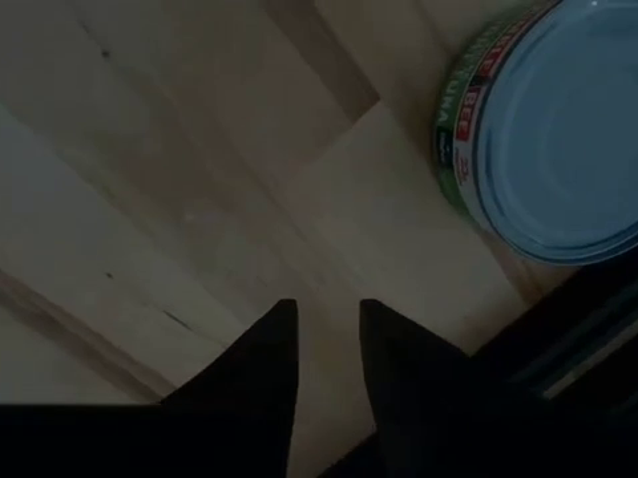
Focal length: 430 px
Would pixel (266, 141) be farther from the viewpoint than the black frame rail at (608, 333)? No.
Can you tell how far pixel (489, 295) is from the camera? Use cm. Its depth is about 18 centimeters.
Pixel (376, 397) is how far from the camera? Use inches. Close to 4 inches.
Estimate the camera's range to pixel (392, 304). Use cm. Looks like 17 centimeters.
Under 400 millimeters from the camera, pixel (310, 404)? Yes.
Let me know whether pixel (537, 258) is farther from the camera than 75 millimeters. Yes.
